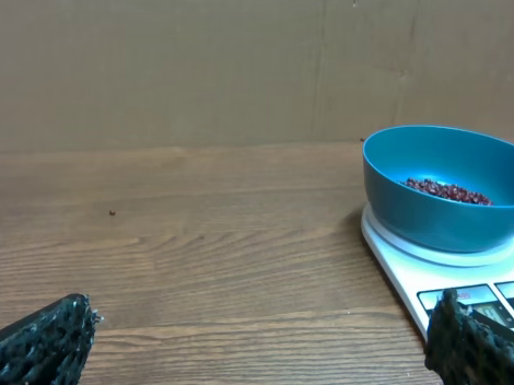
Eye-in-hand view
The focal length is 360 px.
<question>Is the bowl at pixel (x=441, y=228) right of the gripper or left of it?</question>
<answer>Right, no doubt.</answer>
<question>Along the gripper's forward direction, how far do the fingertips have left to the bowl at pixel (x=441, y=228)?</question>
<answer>The bowl at pixel (x=441, y=228): 0.175 m.</answer>
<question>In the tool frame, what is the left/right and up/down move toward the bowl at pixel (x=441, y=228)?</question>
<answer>The gripper should go 0.142 m to the right and 0.083 m down.</answer>
